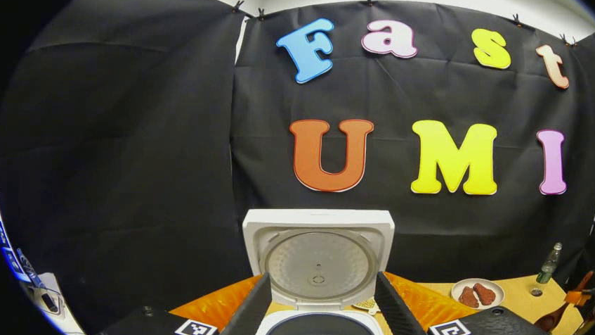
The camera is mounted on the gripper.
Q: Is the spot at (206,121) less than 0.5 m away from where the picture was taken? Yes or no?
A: no
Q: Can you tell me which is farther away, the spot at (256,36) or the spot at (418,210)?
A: Of the spot at (256,36) and the spot at (418,210), the more remote from the camera is the spot at (256,36).
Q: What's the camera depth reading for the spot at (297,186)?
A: In this image, the depth of the spot at (297,186) is roughly 0.863 m.
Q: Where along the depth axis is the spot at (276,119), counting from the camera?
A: The range from the camera to the spot at (276,119) is 0.901 m.
